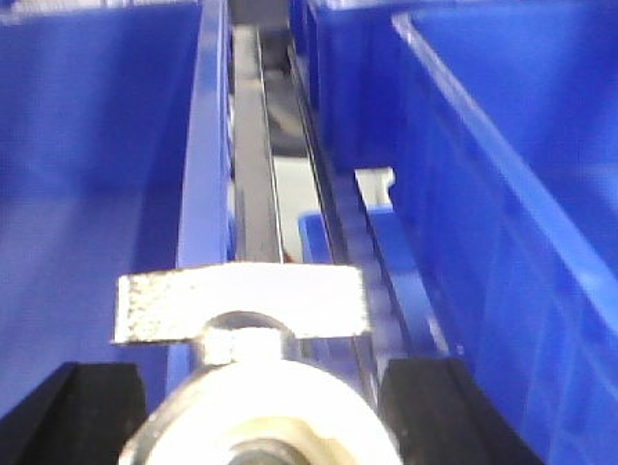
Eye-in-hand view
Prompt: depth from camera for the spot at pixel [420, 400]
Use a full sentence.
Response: The distance from the camera to the spot at pixel [420, 400] is 10.3 centimetres.

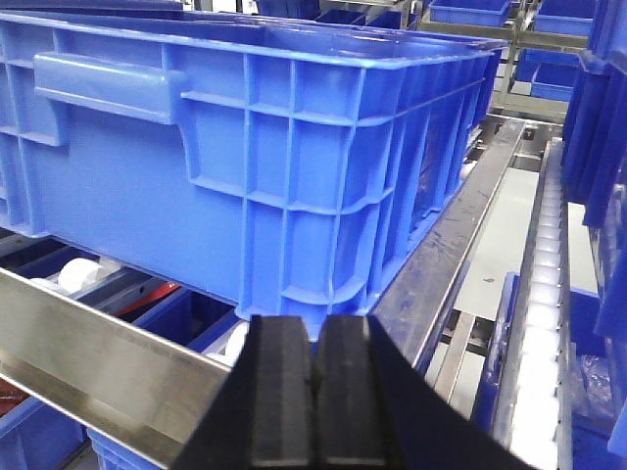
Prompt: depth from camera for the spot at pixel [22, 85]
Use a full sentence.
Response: The distance from the camera to the spot at pixel [22, 85] is 31.5 centimetres.

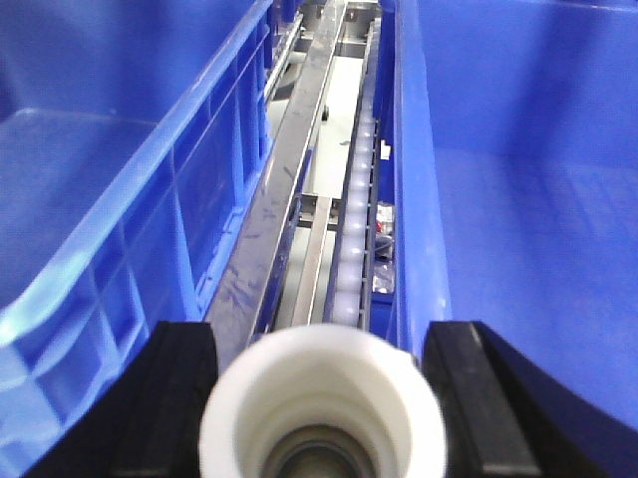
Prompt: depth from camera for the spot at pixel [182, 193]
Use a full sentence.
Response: The distance from the camera to the spot at pixel [182, 193] is 30.4 centimetres.

